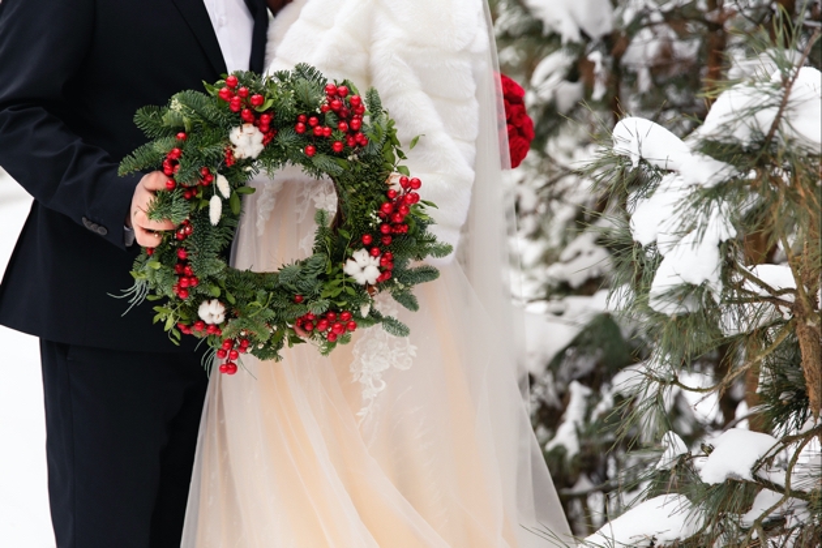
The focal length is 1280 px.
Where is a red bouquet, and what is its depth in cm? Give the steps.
Position in the image: (517, 120)
Edges: (510, 78), (521, 162)
Apparent size = √((521 − 510)² + (162 − 78)²) = 85 px
True size ≈ 11.9 cm
Depth = focal length × true size ÷ apparent size = 1280 × 11.9 ÷ 85 = 179.2 cm
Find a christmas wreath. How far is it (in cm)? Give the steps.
Position in the image: (214, 206)
Edges: (138, 149), (431, 279)
Apparent size = √((431 − 138)² + (279 − 149)²) = 321 px
True size ≈ 37.0 cm
Depth = focal length × true size ÷ apparent size = 1280 × 37.0 ÷ 321 = 147.5 cm
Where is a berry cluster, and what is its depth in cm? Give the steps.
Position in the image: (393, 222)
Edges: (377, 282), (407, 178)
Apparent size = √((407 − 377)² + (282 − 178)²) = 108 px
True size ≈ 12.7 cm
Depth = focal length × true size ÷ apparent size = 1280 × 12.7 ÷ 108 = 150.5 cm
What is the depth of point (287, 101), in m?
1.466
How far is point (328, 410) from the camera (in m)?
1.649
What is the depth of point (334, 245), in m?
1.515
